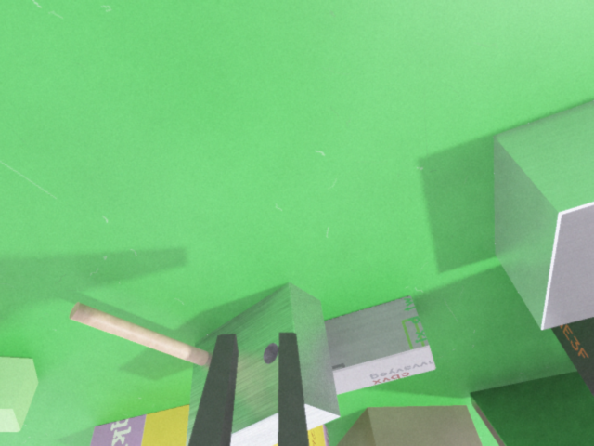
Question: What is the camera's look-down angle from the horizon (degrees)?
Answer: 45

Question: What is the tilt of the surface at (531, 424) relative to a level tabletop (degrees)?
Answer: 48

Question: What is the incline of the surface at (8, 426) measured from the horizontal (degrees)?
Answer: 1

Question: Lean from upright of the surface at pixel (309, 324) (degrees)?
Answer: 0

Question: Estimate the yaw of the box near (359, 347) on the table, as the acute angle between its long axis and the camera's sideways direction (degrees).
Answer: 21

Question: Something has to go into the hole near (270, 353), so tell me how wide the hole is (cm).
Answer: 0.9

